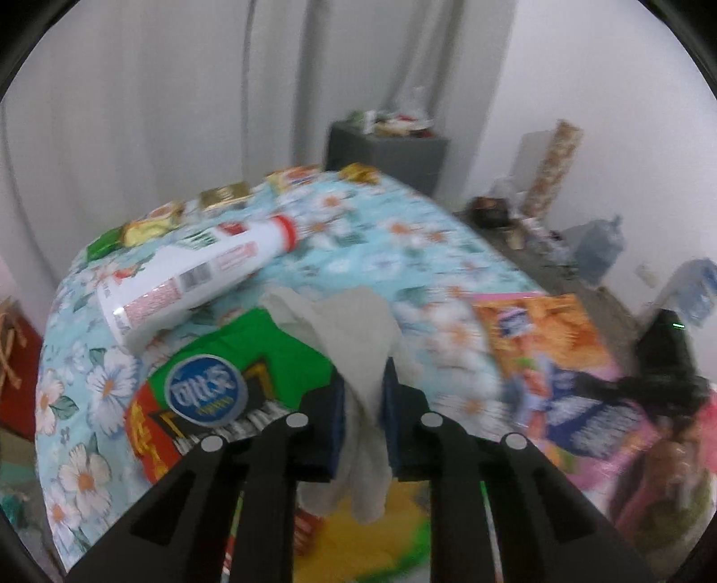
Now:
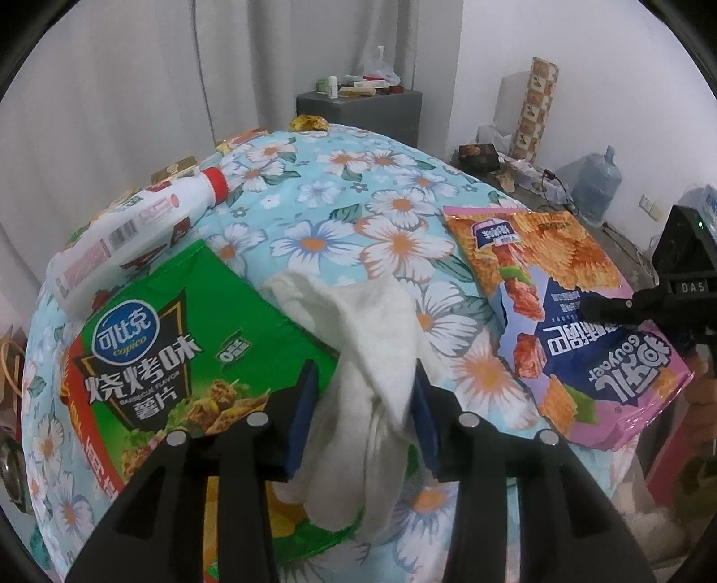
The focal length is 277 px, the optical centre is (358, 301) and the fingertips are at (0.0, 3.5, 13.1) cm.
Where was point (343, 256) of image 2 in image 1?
[415, 341]
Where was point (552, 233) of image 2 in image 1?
[559, 317]
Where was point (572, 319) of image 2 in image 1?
[568, 396]
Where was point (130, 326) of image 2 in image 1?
[210, 383]
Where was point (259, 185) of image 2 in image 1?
[327, 244]
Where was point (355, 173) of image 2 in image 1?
[415, 249]
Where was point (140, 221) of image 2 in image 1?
[216, 267]
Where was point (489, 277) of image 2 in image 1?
[510, 366]
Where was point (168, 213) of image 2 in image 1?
[243, 262]
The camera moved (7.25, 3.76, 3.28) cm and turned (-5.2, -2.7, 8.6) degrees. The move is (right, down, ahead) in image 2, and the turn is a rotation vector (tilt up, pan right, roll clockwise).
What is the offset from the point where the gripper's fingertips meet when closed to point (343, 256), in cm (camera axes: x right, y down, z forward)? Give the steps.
In image 1: (415, 341)
Lens distortion: small
Corrected for the turn = (415, 341) rotated by (5.2, 2.7, -8.6) degrees = (432, 306)
Parallax in x = 432 - 343 = 89 px
Pixels from centre = 432 - 358 = 74 px
Depth = (focal length * move right - pixels from centre * move ahead) / parallax = (277 * 7.25 - 74 * 3.28) / 89 = (2008.25 - 242.72) / 89 = 1765.53 / 89 = 19.8 cm
Right of the camera = (x - centre x) * depth / focal length = (343 - 358) * 19.8 / 277 = -1.1 cm
Down from the camera = (y - centre y) * depth / focal length = (256 - 301) * 19.8 / 277 = -3.2 cm
Offset = (right, down, depth) - fingertips = (-1.1, -3.2, 19.8) - (0.0, 3.5, 13.1) = (-1.1, -6.7, 6.7) cm
If I closed now, would that point be between the fingertips? no
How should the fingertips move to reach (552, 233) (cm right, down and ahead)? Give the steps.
In image 1: (559, 317)
Lens distortion: too large to triangulate
Depth: about 19.7 cm
Right of the camera: about 17.3 cm
Down from the camera: about -6.1 cm
Offset = (right, down, depth) - fingertips = (17.3, -6.1, 19.7) - (0.0, 3.5, 13.1) = (17.3, -9.6, 6.6) cm
If I closed now, would that point be between the fingertips? no
